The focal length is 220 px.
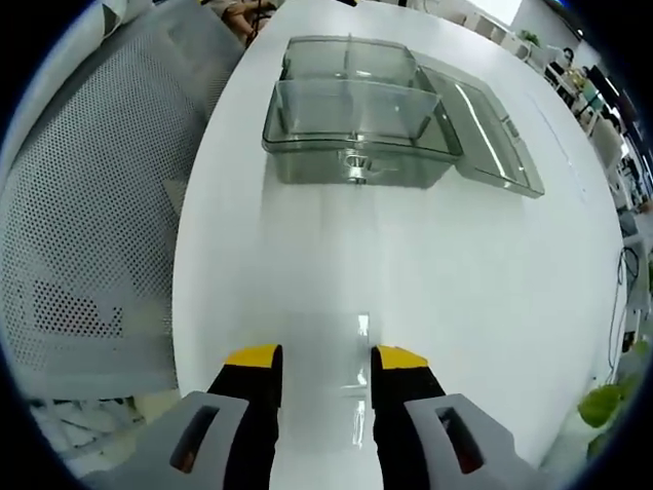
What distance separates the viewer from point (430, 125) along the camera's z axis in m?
0.133

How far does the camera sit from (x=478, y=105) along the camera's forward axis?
0.153 m

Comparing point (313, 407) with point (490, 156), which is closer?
point (313, 407)

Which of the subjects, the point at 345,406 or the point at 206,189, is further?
the point at 206,189

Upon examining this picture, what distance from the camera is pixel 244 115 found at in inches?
6.55

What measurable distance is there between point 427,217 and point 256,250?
11.9cm

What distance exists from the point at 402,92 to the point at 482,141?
8.9cm

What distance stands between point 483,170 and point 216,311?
215mm

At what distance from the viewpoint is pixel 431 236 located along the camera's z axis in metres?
0.138

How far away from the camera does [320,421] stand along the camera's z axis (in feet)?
0.347

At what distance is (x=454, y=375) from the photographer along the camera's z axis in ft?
0.370

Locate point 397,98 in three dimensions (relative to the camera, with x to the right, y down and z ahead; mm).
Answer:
(49, -101, 118)

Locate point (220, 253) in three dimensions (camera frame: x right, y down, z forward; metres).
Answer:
(-0.071, 0.005, 0.134)

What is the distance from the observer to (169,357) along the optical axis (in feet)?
0.379

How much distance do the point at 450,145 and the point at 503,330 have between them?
5.72 inches

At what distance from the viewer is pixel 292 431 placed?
0.338 ft

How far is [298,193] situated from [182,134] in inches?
5.90

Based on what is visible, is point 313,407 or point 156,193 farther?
point 156,193

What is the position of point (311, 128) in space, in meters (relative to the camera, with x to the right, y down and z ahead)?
(-0.012, -0.093, 0.156)

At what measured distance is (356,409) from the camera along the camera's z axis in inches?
4.27
